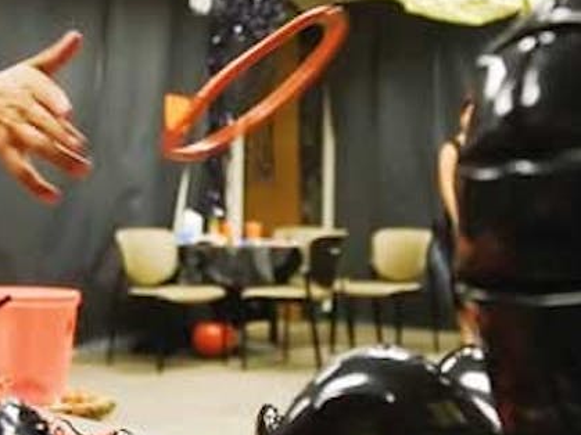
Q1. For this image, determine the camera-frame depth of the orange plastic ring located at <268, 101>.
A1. Roughly 162.9 centimetres

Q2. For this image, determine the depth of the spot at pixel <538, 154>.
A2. Roughly 91.7 centimetres

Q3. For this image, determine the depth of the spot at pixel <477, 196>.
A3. Roughly 93.3 centimetres

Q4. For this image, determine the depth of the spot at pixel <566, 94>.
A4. Roughly 91.2 centimetres

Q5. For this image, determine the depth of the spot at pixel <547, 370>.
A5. Roughly 92.9 centimetres

